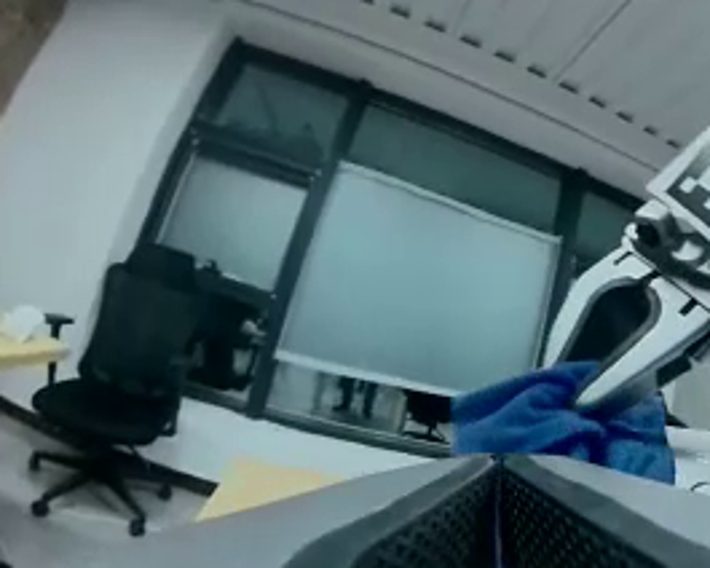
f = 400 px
Could you estimate how far pixel (547, 73) is from the camera? Estimated at 7.2 ft.
Depth estimate for pixel (304, 213), please. That's 8.3 ft.
Give me the range from the camera to pixel (438, 360). Looks like 8.4 ft.
Work out how far pixel (279, 188) is from pixel (304, 213). About 0.8 ft.
So how far is pixel (408, 108) from pixel (566, 253)? 5.0 ft or so.
Distance from pixel (639, 363) to pixel (547, 73)? About 8.8 ft.
Pixel (639, 363) — depth? I'd estimate 0.6 ft.
